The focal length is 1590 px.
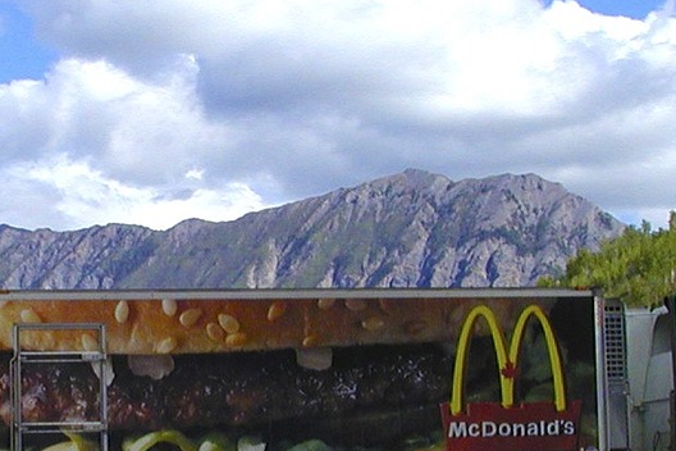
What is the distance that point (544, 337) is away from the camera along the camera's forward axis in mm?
20480

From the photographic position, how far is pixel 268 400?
19715 mm

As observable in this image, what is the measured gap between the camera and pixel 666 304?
21378 mm

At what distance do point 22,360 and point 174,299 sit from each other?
6.69 feet

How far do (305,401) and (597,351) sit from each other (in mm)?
3841

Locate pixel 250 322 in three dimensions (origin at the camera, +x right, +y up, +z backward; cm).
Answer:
(-109, -120, -1978)

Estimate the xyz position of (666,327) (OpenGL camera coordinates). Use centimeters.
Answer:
(431, -136, -2142)

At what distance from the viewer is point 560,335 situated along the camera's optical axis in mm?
20549

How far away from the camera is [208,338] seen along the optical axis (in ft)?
64.5

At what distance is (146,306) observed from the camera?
1958 centimetres

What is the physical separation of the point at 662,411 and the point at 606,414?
1102 mm

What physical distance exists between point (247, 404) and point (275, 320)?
110 centimetres

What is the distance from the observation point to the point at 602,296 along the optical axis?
836 inches

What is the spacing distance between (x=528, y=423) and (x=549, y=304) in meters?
1.55

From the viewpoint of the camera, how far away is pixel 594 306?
20.7 metres

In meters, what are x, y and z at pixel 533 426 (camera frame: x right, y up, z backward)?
(2.46, -2.54, -20.29)

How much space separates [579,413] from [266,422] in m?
4.01

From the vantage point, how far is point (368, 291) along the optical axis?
65.2ft
